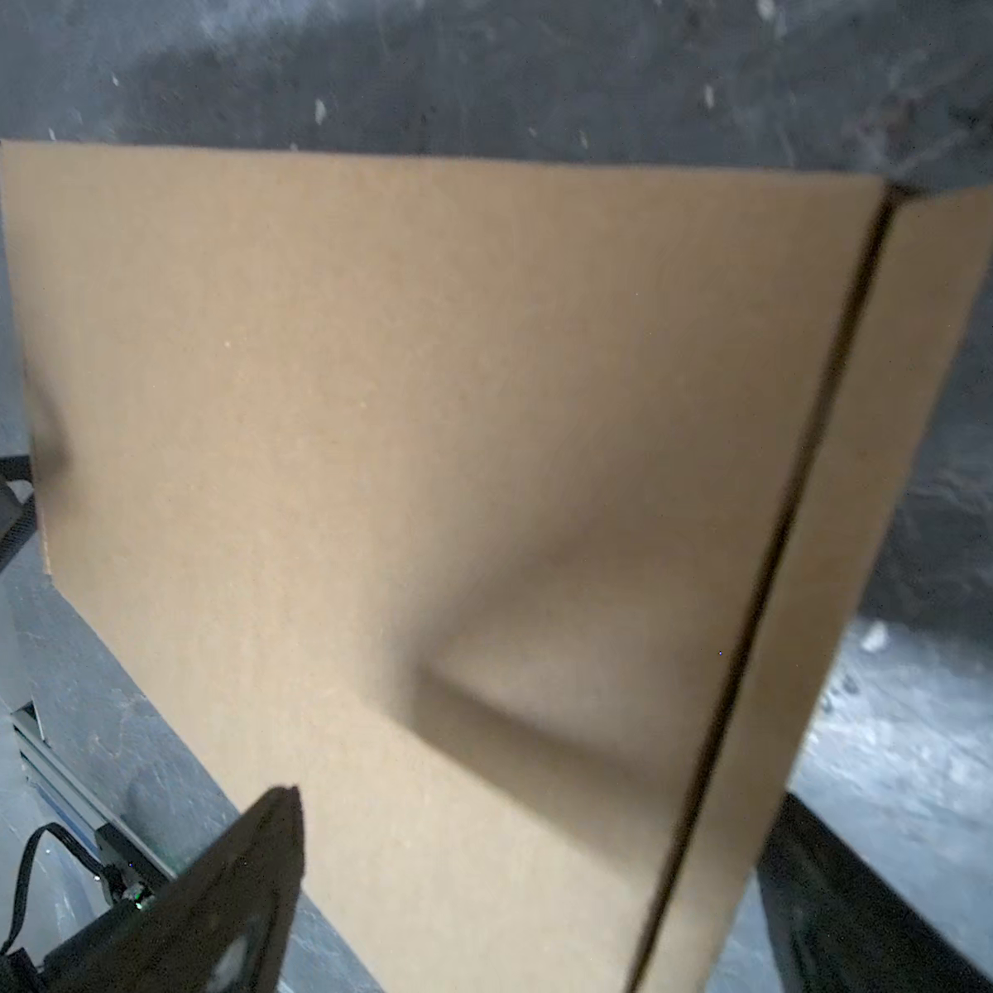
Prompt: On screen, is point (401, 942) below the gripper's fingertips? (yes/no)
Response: yes

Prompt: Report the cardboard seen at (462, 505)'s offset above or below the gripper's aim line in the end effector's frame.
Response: 4.6 centimeters up

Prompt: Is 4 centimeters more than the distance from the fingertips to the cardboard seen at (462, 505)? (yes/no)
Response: no

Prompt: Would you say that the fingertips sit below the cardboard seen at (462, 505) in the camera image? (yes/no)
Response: yes

